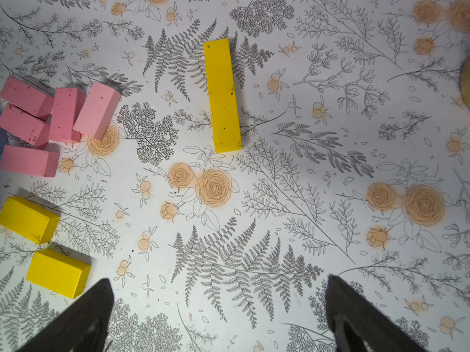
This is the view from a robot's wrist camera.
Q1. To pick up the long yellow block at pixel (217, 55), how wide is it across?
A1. 2.9 centimeters.

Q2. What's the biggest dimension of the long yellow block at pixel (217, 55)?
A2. 12.3 centimeters.

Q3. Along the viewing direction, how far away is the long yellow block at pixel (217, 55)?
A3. 24.8 centimeters.

